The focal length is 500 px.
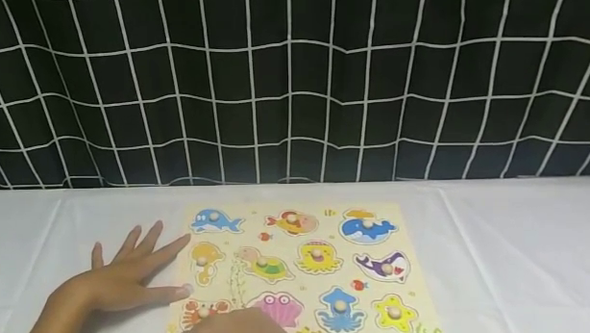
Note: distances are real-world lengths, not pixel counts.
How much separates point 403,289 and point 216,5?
0.42 meters

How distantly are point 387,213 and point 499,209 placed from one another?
0.485 feet

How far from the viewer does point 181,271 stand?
24.61 inches

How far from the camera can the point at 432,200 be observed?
74.8 centimetres

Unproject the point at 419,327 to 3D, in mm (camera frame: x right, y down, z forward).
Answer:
(128, 187, 592)

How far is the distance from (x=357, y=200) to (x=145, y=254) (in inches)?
11.88

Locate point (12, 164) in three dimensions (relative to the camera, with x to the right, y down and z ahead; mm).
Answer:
(-423, 0, 699)

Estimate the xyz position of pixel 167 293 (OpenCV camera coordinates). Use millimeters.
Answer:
(-151, 166, 594)

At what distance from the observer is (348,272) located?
640 mm

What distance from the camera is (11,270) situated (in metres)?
0.61

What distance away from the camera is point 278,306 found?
603mm

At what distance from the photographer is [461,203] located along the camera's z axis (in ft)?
2.44

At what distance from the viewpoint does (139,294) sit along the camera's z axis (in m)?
0.57

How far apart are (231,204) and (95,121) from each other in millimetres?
235

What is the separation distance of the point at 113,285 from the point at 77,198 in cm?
23.8

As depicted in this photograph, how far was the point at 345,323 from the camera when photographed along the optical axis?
587 millimetres

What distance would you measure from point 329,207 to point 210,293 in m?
0.21

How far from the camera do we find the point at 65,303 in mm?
503
